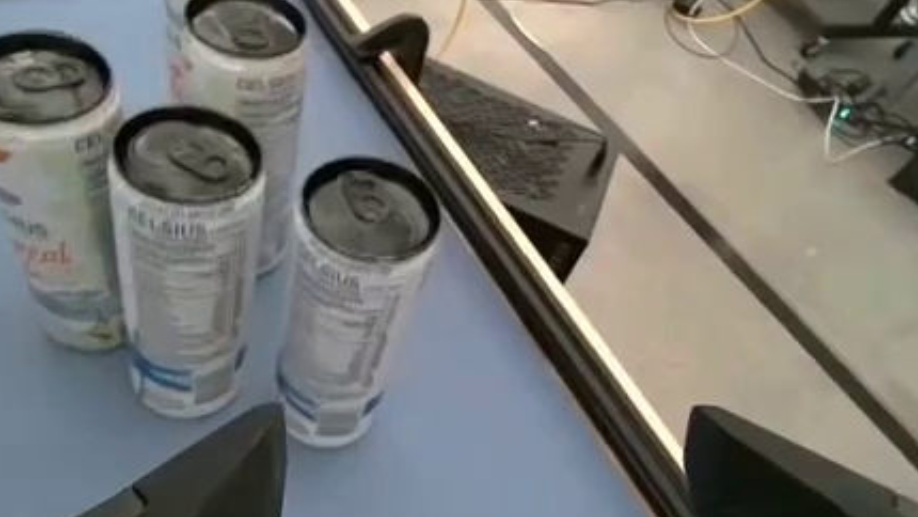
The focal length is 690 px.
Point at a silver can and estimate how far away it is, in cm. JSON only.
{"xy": [30, 77], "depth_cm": 25.8}
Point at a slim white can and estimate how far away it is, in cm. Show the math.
Location: (368, 218)
Opposite edges: (291, 296), (412, 309)
Size in the image = sqrt((412 - 291)^2 + (309 - 296)^2) = 122 px
Physical size ≈ 4.8 cm
Distance = focal length * physical size / size in the image = 690 * 4.8 / 122 = 27.1 cm
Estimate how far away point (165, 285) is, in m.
0.273
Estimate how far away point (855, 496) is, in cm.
7.5
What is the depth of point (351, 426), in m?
0.348
